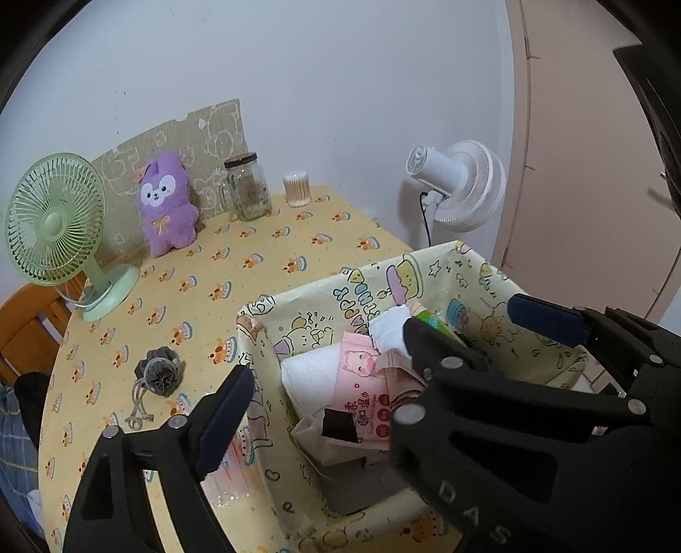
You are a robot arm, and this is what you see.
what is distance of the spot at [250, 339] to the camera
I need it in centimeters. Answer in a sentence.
Its depth is about 15.6 cm.
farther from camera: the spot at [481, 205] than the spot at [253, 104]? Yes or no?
yes
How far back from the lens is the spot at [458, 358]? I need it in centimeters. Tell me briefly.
Around 7.6 cm.
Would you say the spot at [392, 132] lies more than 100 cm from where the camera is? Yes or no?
no
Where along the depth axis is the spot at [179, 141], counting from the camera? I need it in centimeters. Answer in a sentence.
I'd estimate 43.1 cm.
